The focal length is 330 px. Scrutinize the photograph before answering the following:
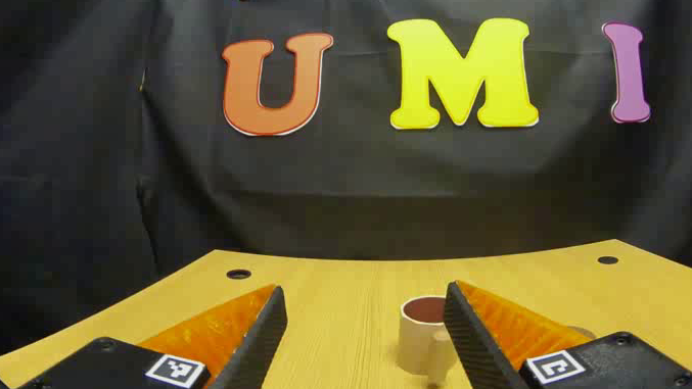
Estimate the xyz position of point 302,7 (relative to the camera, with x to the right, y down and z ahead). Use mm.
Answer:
(-114, -500, 656)

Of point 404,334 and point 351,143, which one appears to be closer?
point 404,334

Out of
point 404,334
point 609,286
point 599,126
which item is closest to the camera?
point 404,334

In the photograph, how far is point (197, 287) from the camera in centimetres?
53.1

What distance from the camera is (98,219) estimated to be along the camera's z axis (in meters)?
0.576

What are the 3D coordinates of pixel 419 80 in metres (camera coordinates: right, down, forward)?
(0.156, -0.275, 0.643)

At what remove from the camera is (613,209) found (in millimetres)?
636

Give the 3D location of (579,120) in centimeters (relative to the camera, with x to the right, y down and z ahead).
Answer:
(52.9, -17.5, 58.8)

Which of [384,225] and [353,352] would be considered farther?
[384,225]

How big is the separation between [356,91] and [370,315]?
1.652 ft

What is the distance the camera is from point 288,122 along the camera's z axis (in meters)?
0.695

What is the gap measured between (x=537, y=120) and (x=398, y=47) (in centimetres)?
36.3

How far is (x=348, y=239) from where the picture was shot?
721 millimetres

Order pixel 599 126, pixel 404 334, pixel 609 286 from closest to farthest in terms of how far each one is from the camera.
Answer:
pixel 404 334, pixel 609 286, pixel 599 126

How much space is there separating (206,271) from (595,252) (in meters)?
0.870

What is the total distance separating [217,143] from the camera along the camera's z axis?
71.1 cm

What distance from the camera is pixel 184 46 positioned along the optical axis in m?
0.661

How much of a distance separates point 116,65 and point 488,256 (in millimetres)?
1002

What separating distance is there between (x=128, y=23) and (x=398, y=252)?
908mm

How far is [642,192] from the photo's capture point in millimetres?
608

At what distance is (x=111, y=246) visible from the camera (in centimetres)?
60.8

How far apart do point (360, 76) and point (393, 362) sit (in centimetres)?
61.2

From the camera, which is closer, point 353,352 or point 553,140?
point 353,352
